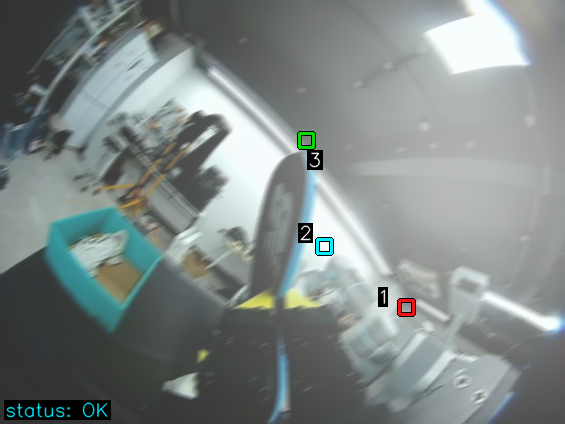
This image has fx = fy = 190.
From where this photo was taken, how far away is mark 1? 4.17 m.
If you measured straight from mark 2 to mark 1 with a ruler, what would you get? 3.61 m.
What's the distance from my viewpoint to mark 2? 3.72 m.
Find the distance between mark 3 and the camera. 2.92 m.
